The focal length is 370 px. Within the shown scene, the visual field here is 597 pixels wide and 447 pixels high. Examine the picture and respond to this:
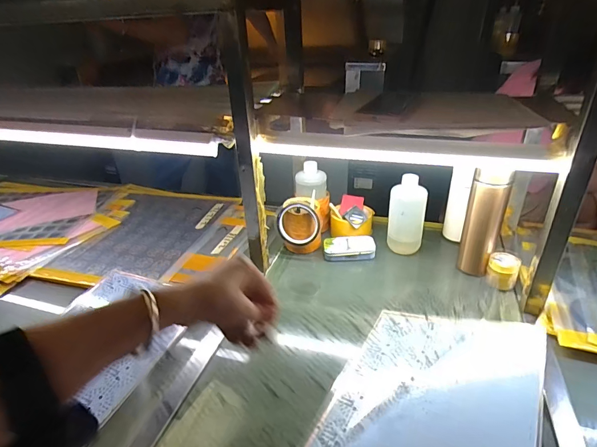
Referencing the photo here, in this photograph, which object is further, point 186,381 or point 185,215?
point 185,215

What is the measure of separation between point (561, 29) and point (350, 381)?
714mm

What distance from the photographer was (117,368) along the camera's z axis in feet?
1.85

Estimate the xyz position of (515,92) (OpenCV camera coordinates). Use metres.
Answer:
(0.820, -0.498, 1.399)

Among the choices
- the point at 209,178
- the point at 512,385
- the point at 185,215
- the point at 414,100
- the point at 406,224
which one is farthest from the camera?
the point at 209,178

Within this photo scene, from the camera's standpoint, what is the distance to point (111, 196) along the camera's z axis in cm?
112.4

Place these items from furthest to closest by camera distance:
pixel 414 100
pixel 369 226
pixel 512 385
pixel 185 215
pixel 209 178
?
pixel 209 178
pixel 185 215
pixel 369 226
pixel 414 100
pixel 512 385

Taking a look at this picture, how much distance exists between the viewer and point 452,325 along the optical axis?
57.5cm

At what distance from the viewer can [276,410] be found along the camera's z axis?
0.40 meters

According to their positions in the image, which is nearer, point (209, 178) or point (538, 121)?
point (538, 121)

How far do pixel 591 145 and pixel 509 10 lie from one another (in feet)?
6.64

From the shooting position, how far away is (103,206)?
1.07m

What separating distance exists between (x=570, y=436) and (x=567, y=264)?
410 millimetres

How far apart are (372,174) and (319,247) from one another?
117.0cm

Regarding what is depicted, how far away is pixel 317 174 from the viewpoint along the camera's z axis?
0.87 metres

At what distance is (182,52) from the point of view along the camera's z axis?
4.775ft

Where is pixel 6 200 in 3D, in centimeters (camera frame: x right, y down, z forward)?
(-93.9, -7.4, 118.8)

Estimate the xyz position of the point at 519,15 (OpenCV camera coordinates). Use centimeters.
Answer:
(118.0, -111.0, 197.1)

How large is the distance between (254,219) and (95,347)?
454mm

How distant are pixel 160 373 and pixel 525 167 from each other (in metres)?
0.67

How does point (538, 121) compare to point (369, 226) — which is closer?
point (538, 121)

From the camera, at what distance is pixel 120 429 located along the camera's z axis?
487mm

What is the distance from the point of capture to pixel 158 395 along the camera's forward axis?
528 millimetres
